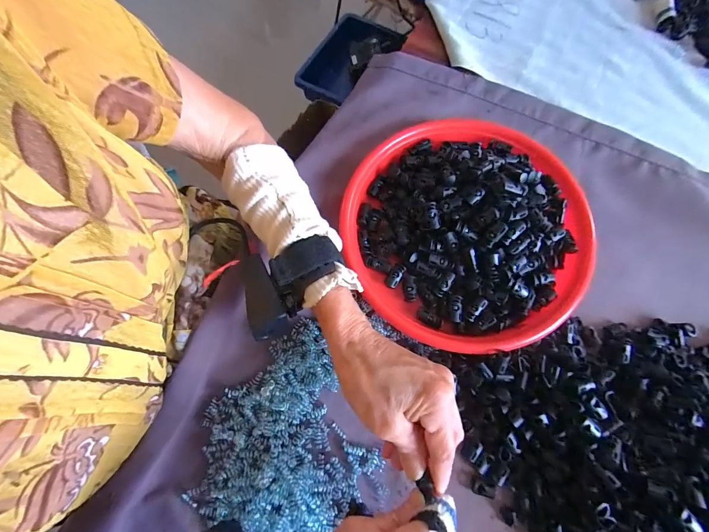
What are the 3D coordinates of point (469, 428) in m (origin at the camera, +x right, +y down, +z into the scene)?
(0.107, 0.150, 0.311)

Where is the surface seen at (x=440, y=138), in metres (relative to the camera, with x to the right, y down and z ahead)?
(0.102, -0.150, 0.395)

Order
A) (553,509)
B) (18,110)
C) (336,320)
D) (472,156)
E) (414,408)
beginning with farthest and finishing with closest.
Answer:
1. (472,156)
2. (553,509)
3. (336,320)
4. (414,408)
5. (18,110)

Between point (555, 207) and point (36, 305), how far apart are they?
428 mm

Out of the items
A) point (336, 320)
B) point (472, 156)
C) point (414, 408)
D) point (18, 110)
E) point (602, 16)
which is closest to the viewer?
point (18, 110)

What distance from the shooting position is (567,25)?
0.453m

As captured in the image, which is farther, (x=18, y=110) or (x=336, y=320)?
(x=336, y=320)

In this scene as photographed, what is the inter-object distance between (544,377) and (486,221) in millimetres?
154

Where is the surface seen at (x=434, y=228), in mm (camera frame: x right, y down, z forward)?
(81, -38, 340)

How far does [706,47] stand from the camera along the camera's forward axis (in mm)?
435

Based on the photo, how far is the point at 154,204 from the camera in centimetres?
24.4

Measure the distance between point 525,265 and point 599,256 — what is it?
3.99 inches

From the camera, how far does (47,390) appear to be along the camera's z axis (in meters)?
0.188

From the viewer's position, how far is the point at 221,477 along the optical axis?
1.000ft

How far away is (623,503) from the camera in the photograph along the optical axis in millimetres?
263

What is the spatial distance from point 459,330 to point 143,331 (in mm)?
271

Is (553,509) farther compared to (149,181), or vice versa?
(553,509)

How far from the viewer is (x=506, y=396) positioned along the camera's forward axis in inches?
12.03

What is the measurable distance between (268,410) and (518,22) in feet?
1.933

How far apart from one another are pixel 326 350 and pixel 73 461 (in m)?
0.199

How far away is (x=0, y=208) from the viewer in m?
0.131

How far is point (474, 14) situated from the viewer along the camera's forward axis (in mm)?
470
